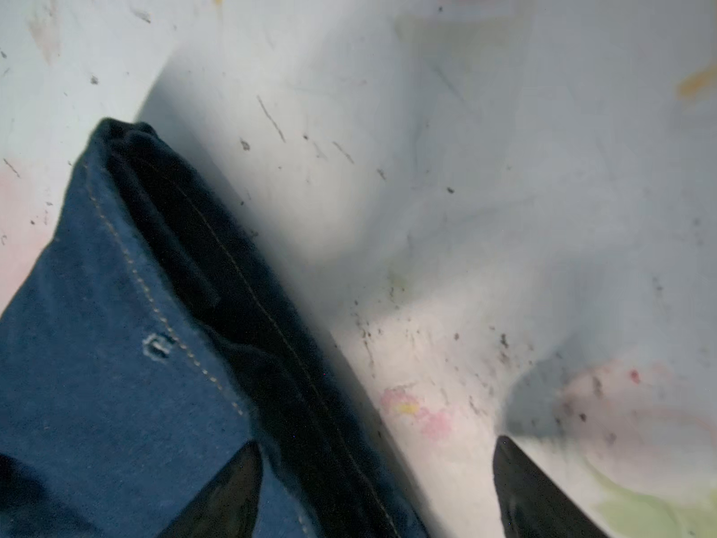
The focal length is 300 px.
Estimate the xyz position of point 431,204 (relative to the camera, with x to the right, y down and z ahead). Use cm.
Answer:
(2.3, -1.9, 9.5)

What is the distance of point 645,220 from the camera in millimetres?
74

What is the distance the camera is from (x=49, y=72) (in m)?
0.162

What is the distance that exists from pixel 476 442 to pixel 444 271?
0.058 m

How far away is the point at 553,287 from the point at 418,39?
0.078m

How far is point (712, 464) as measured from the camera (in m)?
0.076

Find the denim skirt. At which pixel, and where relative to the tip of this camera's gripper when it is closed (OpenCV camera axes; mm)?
(75,395), offset (-136, 2, 54)

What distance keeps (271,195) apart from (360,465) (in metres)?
0.108

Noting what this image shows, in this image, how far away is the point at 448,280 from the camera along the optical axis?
0.097 meters

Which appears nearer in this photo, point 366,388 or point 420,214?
point 420,214

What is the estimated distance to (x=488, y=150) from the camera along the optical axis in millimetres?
86

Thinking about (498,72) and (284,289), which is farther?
(284,289)

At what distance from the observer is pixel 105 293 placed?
12.2 centimetres

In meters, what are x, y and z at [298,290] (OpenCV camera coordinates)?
(-0.024, 0.008, 0.123)

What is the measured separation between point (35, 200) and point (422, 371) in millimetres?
241

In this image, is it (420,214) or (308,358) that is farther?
(308,358)

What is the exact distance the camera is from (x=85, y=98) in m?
0.154

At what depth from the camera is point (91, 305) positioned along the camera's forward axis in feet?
0.410
